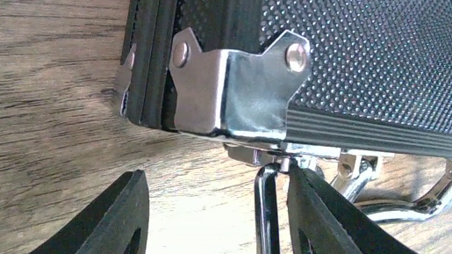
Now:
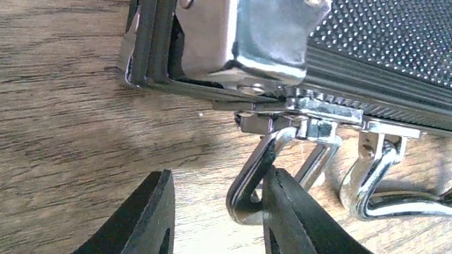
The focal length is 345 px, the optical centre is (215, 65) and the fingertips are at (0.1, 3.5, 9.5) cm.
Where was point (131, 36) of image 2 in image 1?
[126, 70]
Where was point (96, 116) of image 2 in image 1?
[93, 136]
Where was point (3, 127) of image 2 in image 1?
[6, 149]
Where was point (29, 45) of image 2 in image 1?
[30, 71]
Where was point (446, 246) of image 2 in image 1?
[417, 246]
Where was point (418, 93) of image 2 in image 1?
[388, 138]
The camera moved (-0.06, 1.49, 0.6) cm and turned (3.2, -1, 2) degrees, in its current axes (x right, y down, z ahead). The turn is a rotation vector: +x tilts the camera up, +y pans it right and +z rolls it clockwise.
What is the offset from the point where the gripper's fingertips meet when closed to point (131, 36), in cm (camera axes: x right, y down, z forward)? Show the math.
Match in image 1: (126, 70)
Lens distortion: small
Corrected for the turn = (126, 70) rotated by (-3.2, 1, -2) degrees = (133, 92)
Shift in y = 92 - 36 = 56 px
Pixels from centre = 92 - 65 = 27 px
Depth = (focal length * move down - pixels from centre * move ahead) / shift = (345 * 1.49 - 27 * 0.6) / 56 = (514.05 - 16.2) / 56 = 497.85 / 56 = 8.9 cm
Right of the camera = (x - centre x) * depth / focal length = (131 - 215) * 8.9 / 345 = -2.2 cm
Down from the camera = (y - centre y) * depth / focal length = (36 - 65) * 8.9 / 345 = -0.7 cm
From the fingertips = (right, down, depth) - fingertips = (-2.2, -0.7, 8.9) - (0.1, 3.5, 9.5) = (-2.3, -4.2, -0.6) cm
Would closing now pinch that exact spot? no
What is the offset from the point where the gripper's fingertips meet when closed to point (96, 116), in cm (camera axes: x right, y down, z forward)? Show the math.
Match in image 1: (93, 136)
Lens distortion: small
Corrected for the turn = (93, 136) rotated by (-3.2, 1, -2) degrees = (101, 160)
Shift in y = 160 - 116 = 44 px
Pixels from centre = 160 - 65 = 95 px
Depth = (focal length * move down - pixels from centre * move ahead) / shift = (345 * 1.49 - 95 * 0.6) / 44 = (514.05 - 57) / 44 = 457.05 / 44 = 10.4 cm
Right of the camera = (x - centre x) * depth / focal length = (96 - 215) * 10.4 / 345 = -3.6 cm
Down from the camera = (y - centre y) * depth / focal length = (116 - 65) * 10.4 / 345 = 1.5 cm
From the fingertips = (right, down, depth) - fingertips = (-3.6, 1.5, 10.4) - (0.1, 3.5, 9.5) = (-3.7, -2.0, 0.9) cm
Would closing now pinch that exact spot? no
